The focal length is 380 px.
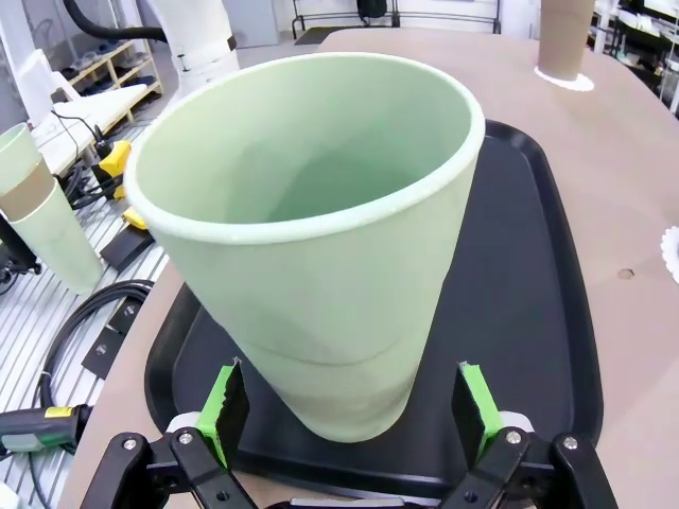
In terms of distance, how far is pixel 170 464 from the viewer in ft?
0.28

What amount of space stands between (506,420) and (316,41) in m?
3.97

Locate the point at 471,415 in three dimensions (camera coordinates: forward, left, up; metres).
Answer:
(0.108, -0.040, -0.046)

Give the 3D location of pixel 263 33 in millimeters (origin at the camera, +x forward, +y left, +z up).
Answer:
(3310, 780, 2337)

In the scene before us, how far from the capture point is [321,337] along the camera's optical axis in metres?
0.08

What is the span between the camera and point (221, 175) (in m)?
0.12

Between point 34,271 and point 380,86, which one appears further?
point 34,271

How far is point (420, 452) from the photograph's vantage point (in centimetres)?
17.4

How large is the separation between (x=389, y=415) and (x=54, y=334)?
502 mm

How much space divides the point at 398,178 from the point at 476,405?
79 mm

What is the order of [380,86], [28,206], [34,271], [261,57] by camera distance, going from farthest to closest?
[261,57] > [34,271] > [28,206] > [380,86]

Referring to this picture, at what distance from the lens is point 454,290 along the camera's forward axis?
23.8 centimetres

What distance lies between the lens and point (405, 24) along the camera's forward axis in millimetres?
3390

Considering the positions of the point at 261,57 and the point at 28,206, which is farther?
the point at 261,57

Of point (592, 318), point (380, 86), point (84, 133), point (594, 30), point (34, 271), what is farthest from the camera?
point (594, 30)

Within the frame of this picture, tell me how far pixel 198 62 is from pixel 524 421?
2.120 ft

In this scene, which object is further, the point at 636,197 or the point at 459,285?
the point at 636,197

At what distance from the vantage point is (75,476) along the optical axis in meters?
0.17

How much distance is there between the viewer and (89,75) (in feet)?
7.43

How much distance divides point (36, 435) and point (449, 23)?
4236mm

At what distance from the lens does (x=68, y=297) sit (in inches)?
18.50

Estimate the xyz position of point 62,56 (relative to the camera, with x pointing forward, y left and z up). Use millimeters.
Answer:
(2305, 2408, 1804)

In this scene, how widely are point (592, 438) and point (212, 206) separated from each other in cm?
20.4
